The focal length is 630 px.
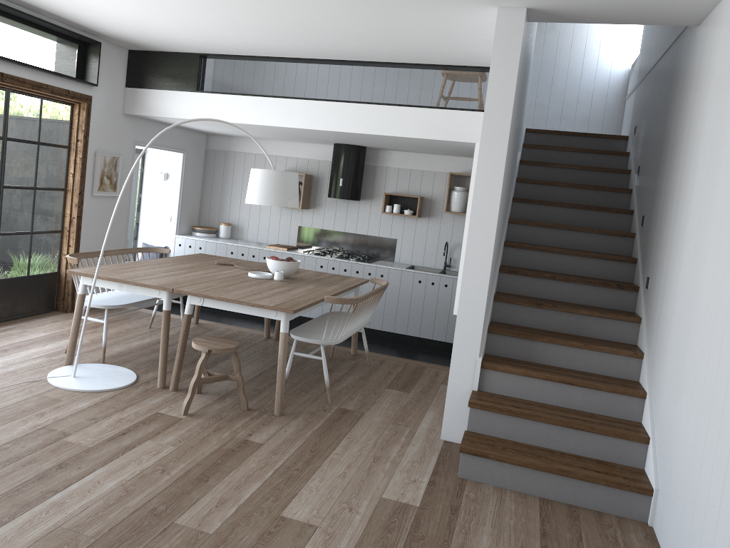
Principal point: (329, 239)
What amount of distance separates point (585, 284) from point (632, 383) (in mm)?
876

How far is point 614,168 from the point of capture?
5854mm

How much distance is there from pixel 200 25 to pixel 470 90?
8.23ft

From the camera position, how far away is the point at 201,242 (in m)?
8.22

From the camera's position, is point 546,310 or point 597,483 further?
point 546,310

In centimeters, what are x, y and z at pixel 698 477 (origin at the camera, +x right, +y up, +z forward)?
(159, -102, 270)

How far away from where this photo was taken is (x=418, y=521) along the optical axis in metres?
3.12

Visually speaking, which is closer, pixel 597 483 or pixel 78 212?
pixel 597 483

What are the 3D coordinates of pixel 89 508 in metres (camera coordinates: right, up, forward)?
(-1.10, -1.24, 2.91)

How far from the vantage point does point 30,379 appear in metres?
4.48

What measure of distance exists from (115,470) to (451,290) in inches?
186

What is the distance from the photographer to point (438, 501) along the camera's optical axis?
3.35 meters

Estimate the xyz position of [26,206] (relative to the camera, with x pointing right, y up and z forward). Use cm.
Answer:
(-288, 32, 601)

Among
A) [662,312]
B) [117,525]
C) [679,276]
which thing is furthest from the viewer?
[662,312]

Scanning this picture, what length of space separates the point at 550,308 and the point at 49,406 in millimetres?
3462

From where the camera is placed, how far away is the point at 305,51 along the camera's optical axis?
595cm

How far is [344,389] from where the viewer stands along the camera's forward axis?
5.05m

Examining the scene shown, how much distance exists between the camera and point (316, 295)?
4.92m

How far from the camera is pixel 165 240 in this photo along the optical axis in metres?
8.40

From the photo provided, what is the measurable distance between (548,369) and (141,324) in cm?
406

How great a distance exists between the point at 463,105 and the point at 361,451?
342 centimetres

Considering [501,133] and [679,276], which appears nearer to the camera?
[679,276]

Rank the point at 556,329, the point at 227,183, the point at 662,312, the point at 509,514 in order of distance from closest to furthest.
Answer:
the point at 509,514 < the point at 662,312 < the point at 556,329 < the point at 227,183
